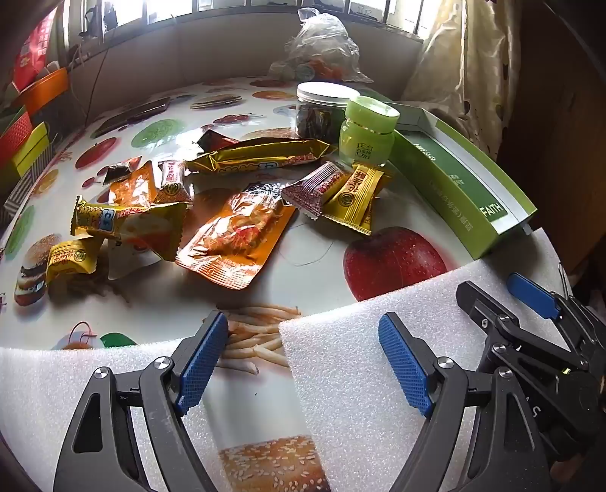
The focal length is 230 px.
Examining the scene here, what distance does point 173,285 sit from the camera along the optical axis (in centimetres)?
13.0

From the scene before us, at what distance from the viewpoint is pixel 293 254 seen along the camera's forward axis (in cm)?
15.1

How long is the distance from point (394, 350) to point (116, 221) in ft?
0.584

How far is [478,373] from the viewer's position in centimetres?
6.1

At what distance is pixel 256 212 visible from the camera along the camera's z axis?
0.159 metres

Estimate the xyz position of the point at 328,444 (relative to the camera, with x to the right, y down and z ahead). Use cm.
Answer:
(1.3, 9.0, 8.3)

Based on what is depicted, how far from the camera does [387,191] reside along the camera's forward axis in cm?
19.8

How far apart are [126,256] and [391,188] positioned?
0.228 metres

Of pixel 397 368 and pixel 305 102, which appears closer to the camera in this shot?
pixel 397 368

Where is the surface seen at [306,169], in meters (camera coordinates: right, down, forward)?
(0.005, -0.077, 0.203)

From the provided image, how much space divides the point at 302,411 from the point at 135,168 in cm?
27.1

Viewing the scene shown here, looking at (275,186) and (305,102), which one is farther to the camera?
(305,102)

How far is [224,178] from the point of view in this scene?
190 mm

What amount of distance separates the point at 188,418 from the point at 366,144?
0.239 meters

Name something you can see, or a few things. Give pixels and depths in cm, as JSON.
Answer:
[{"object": "fruit-print table", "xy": [170, 303], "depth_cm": 12.3}]

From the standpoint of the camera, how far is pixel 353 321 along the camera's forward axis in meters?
0.122

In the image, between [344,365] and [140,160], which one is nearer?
[344,365]

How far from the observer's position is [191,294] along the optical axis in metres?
0.128
